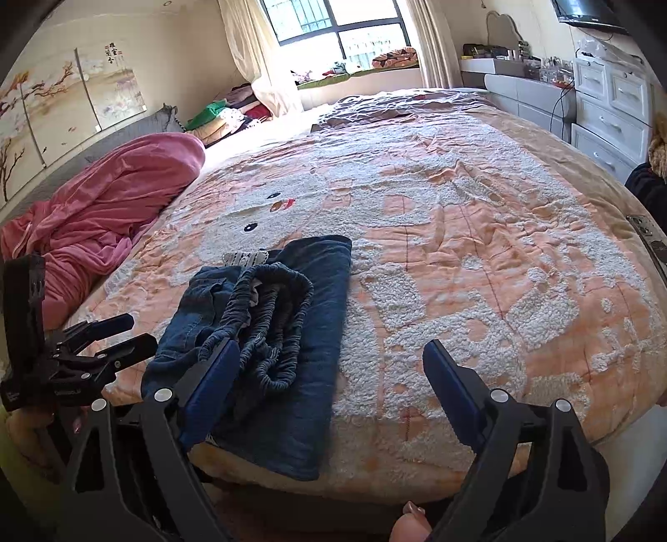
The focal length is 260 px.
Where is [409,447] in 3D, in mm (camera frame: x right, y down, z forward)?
(51, 114, 135)

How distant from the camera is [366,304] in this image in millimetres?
225

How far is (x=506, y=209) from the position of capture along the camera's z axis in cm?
26.2

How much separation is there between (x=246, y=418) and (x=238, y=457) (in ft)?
0.18

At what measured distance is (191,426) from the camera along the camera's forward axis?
0.212 feet

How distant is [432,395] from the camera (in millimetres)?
147

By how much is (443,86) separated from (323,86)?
1313 millimetres

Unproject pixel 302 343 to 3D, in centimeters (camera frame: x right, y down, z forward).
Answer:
(-2.2, 5.4, 19.2)

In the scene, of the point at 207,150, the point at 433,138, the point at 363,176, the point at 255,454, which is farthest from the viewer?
the point at 207,150

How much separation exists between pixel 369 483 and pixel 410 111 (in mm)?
983

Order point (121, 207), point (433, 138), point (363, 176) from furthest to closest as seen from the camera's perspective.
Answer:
point (121, 207) → point (433, 138) → point (363, 176)

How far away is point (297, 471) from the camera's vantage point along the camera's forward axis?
0.425ft

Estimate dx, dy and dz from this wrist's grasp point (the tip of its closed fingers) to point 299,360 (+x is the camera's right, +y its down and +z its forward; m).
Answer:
(-0.026, 0.028, 0.054)

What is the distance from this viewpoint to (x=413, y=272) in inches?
9.38

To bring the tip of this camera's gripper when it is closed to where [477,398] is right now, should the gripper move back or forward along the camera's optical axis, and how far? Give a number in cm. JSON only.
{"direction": "back", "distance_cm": 6.0}

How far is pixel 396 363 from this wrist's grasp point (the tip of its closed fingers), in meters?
0.07

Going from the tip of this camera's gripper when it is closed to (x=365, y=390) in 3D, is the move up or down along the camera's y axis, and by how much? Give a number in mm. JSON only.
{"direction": "down", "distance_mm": 45}

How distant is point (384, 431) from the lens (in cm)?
14.5

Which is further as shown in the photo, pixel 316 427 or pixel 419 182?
pixel 419 182

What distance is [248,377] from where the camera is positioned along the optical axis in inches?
5.92

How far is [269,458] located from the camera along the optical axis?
0.14 meters

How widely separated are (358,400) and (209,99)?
127.45 inches

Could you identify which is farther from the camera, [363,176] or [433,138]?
[433,138]

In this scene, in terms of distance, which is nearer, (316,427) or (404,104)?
(316,427)

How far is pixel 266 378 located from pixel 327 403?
45mm

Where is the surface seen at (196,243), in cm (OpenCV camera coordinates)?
(-26.6, -6.0, 44.9)

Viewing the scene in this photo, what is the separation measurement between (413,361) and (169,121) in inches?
102.06
